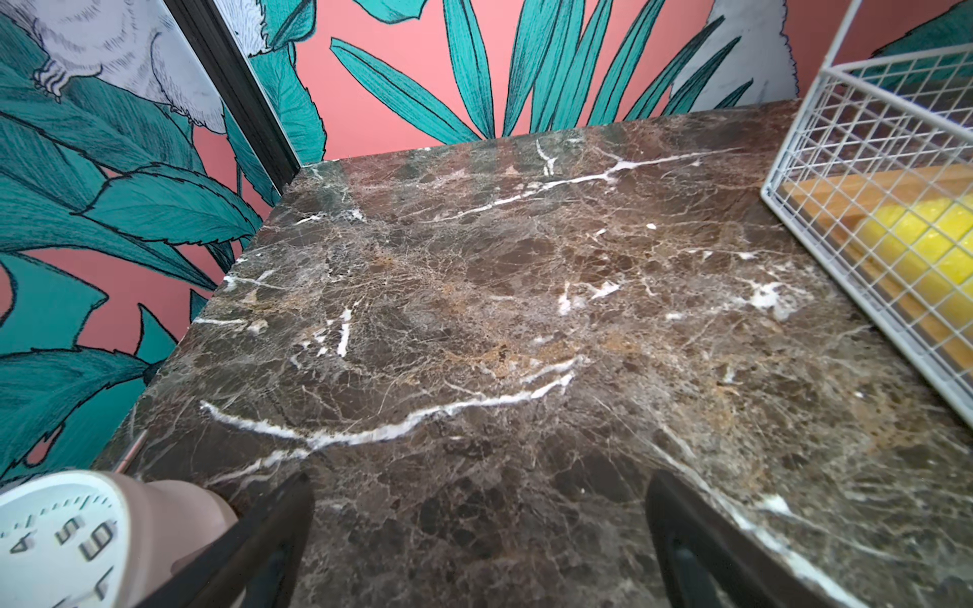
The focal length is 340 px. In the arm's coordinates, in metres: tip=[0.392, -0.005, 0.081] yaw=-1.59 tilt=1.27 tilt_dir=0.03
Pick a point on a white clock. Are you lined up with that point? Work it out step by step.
White clock: at (99, 535)
Where the gripper would land if lowered straight down: (503, 547)
Gap right in the picture ≈ -0.146 m
Gap up in the picture ≈ -0.002 m
Picture right, in the arm's axes = (cos(yaw), sin(yaw)) = (cos(-1.59), sin(-1.59)) = (-0.019, -1.000)
Picture up, in the arm's axes = (-sin(yaw), cos(yaw)) = (1.000, -0.019)
Move = gap right × picture right + gap up × picture up = -0.146 × (-0.019, -1.000) + (-0.002) × (1.000, -0.019) = (0.001, 0.146) m
Goal = tip + move = (0.392, -0.005) + (0.001, 0.146) = (0.393, 0.141) m
Length of the move = √(0.001² + 0.146²) = 0.146 m
Lined up (within 0.02 m)? 0.146 ≥ 0.02, so no
